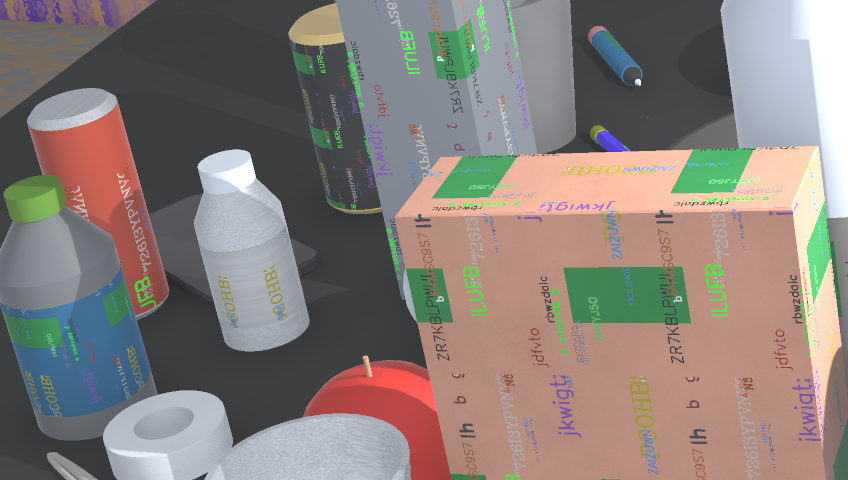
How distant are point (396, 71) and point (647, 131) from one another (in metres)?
0.27

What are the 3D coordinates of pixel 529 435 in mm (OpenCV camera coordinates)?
(43, 80, 834)

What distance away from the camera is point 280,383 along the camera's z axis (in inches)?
43.44

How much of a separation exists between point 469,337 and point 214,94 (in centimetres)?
74.6

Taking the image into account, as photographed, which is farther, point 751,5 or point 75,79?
point 75,79

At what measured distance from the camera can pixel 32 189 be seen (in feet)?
3.47

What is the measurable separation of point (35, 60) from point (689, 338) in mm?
4079

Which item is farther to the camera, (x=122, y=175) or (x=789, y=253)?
(x=122, y=175)

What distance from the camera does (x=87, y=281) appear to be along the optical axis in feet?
3.46

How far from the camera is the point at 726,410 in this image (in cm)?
79.6

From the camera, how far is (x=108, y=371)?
1.08m

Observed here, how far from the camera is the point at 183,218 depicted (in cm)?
131.0

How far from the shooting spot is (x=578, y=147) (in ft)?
4.31

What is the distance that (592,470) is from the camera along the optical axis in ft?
2.73

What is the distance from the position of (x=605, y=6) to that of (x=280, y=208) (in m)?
0.49

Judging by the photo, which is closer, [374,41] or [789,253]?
[789,253]

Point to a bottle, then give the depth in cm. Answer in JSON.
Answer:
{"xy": [69, 314], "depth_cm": 105.7}

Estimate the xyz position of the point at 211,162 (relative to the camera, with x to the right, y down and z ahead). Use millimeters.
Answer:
(-117, -43, 1121)
